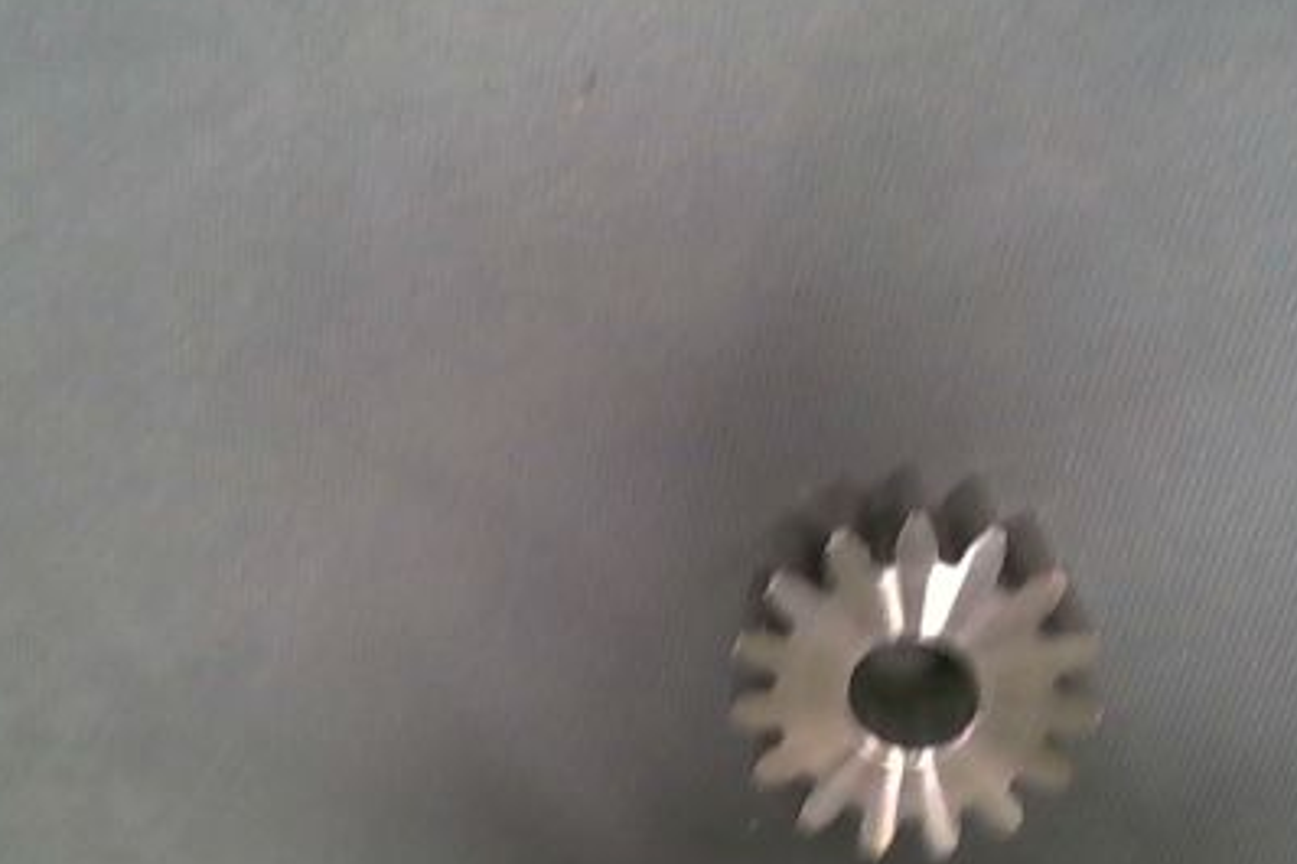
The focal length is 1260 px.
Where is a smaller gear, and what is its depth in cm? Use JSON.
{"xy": [927, 692], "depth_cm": 14.8}
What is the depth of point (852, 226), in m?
0.140
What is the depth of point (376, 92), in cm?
14.1
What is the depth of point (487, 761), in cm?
17.8
